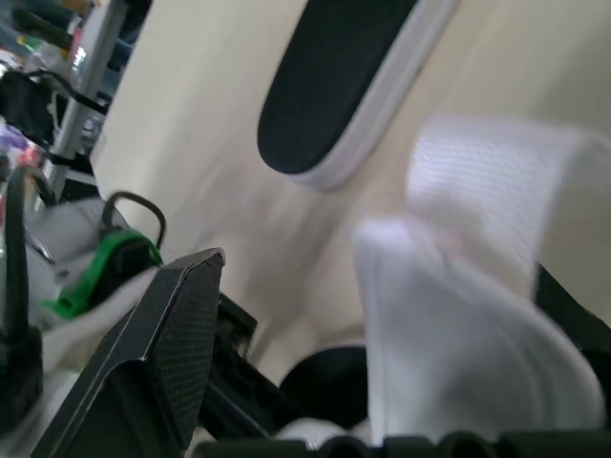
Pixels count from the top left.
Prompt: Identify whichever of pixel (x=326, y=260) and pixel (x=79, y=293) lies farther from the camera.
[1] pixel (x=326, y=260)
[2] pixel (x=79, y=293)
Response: 1

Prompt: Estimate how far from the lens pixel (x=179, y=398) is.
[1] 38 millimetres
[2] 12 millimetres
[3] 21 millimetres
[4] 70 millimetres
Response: 4

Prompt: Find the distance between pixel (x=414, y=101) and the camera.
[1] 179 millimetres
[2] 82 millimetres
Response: 1

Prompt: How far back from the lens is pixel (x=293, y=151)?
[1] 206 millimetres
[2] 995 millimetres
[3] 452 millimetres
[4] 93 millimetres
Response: 1

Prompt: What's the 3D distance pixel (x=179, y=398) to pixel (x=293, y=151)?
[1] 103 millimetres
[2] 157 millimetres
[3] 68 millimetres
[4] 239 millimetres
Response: 2

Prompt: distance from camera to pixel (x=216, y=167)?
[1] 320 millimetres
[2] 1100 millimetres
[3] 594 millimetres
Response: 1

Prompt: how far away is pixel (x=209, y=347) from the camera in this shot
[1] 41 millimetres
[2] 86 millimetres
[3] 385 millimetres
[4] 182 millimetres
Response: 2

